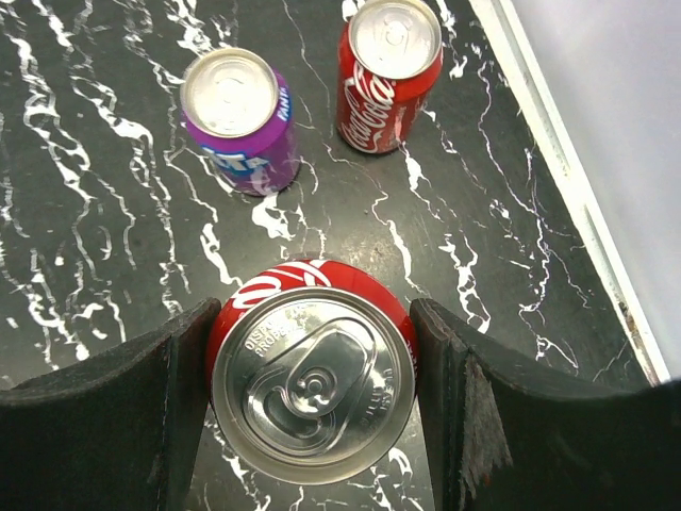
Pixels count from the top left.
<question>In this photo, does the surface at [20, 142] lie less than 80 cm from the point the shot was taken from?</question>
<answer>yes</answer>
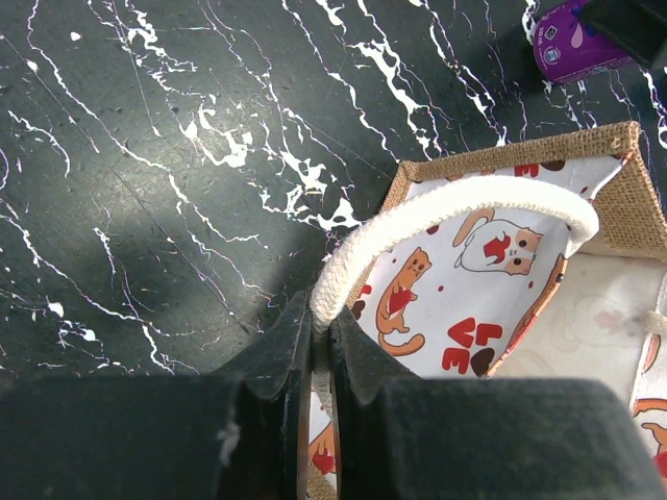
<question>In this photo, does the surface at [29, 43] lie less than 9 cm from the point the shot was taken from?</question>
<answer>no</answer>
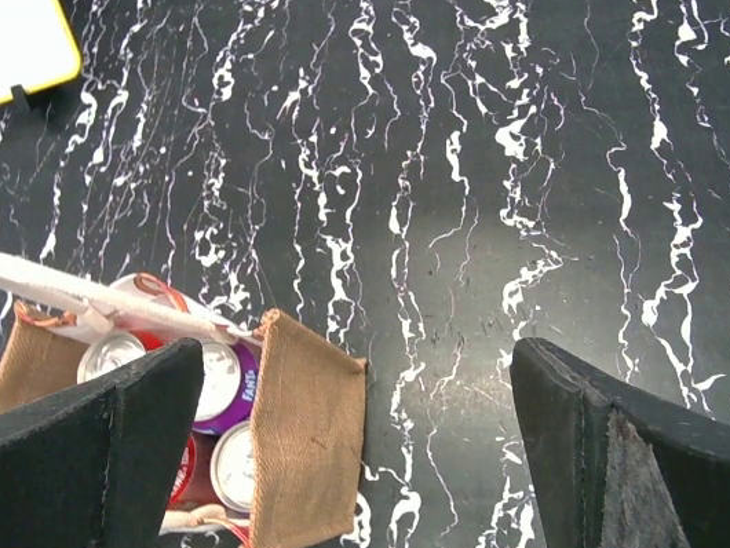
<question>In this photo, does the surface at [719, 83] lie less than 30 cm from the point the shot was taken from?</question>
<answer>no</answer>
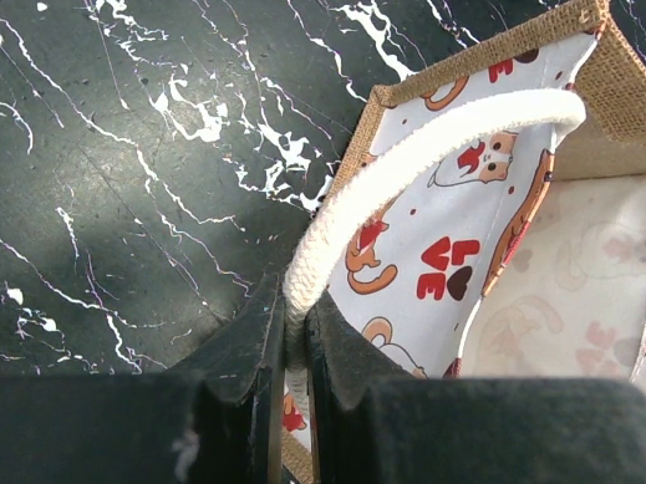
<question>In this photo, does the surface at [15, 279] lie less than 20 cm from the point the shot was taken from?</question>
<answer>no</answer>
